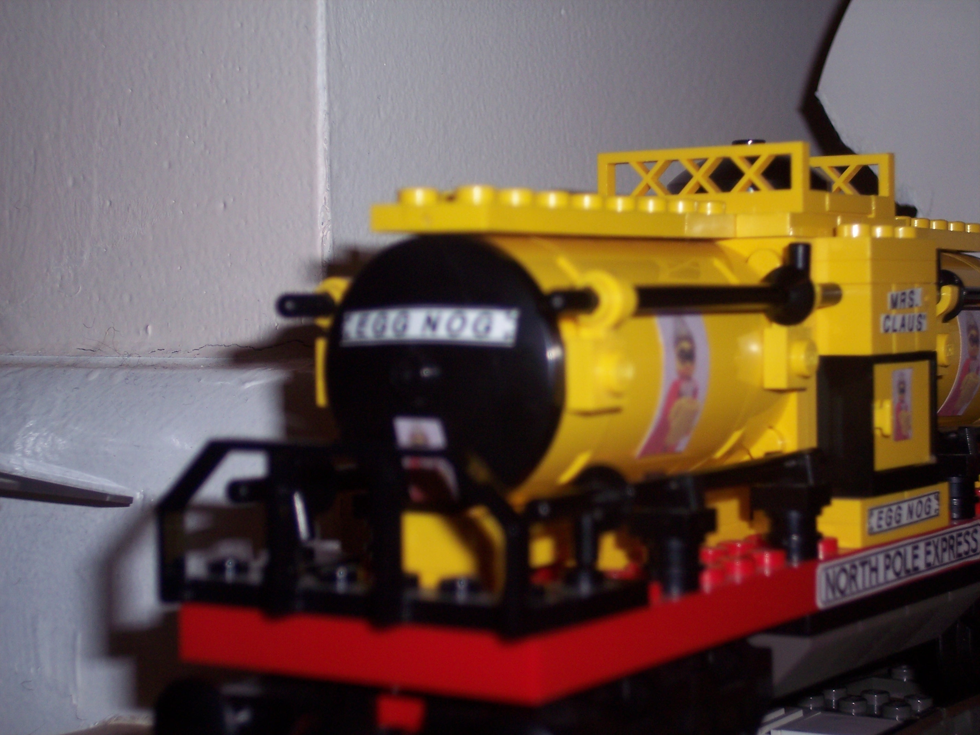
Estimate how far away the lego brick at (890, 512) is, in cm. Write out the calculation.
Edge pixels: (817, 527), (948, 508)
Physical size ~ 1.9 cm
Size in pixels = sqrt((948 - 817)**2 + (527 - 508)**2) = 132 px
Focal length ~ 2210 px
Distance = focal length * physical size / size in pixels = 2210 * 1.9 / 132 = 31.8 cm
